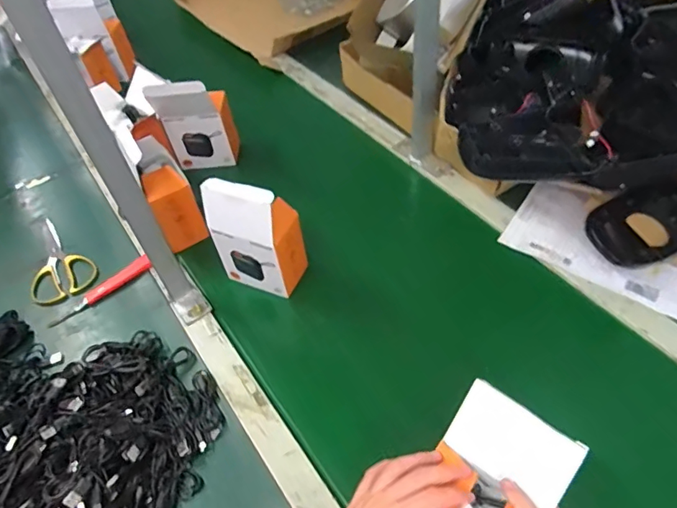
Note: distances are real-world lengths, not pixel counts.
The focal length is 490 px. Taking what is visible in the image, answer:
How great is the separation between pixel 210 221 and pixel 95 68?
2.050 feet

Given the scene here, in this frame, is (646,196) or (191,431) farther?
(646,196)

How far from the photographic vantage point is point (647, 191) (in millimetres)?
618

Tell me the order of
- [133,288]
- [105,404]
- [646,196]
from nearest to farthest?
1. [105,404]
2. [646,196]
3. [133,288]

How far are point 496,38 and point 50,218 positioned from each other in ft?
2.610

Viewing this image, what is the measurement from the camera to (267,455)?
543 mm

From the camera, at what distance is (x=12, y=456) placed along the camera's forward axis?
0.511 metres

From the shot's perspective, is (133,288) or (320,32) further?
(320,32)

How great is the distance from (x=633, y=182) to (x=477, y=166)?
214 millimetres

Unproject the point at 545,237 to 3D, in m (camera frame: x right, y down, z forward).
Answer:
(0.296, -0.024, 0.699)

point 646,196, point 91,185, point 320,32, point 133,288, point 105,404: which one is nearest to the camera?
point 105,404

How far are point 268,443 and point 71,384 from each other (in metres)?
0.236

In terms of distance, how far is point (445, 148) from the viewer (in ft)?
2.186

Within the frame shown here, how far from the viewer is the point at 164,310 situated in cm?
67.0

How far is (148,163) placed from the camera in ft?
2.350

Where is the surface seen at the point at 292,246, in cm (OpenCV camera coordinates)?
(-6.1, -1.1, 65.0)

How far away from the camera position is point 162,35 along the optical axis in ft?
4.331

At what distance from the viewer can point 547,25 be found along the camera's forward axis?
2.332 feet

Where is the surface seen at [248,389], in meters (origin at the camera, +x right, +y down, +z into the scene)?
(-0.108, 0.162, 0.592)

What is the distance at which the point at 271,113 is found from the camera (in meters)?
0.999

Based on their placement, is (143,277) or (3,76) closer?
(143,277)

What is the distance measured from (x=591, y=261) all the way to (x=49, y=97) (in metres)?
1.143

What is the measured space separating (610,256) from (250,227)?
1.428 ft
